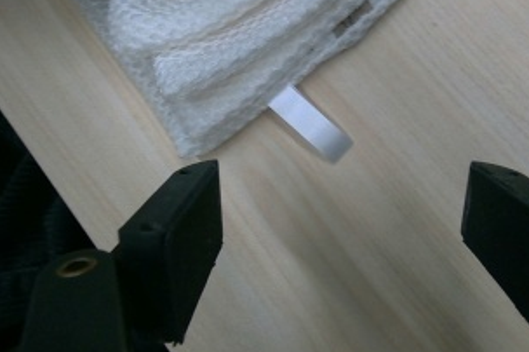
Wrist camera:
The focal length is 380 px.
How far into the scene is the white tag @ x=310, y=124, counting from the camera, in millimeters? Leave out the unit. 130
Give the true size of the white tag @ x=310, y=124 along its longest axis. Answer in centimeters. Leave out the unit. 3.0
